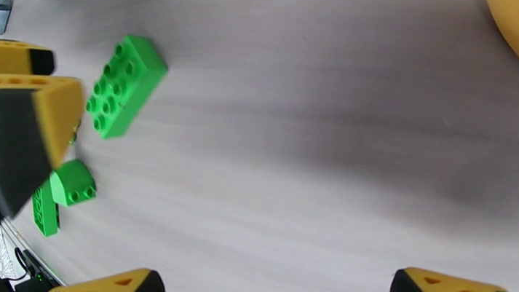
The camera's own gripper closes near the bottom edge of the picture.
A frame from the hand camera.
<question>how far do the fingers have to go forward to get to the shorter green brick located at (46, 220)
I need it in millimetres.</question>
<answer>That'd be 113 millimetres.</answer>
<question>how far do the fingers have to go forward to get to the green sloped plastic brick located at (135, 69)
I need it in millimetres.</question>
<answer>That'd be 97 millimetres.</answer>
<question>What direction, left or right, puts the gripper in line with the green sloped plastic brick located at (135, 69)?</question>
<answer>For the green sloped plastic brick located at (135, 69), it's left.</answer>
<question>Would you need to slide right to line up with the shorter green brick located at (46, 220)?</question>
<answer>no</answer>
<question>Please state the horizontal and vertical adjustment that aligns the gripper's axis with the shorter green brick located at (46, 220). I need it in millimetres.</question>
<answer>Aligning the claw with the shorter green brick located at (46, 220) in the gripper frame takes 251 millimetres to the left and 101 millimetres down.</answer>
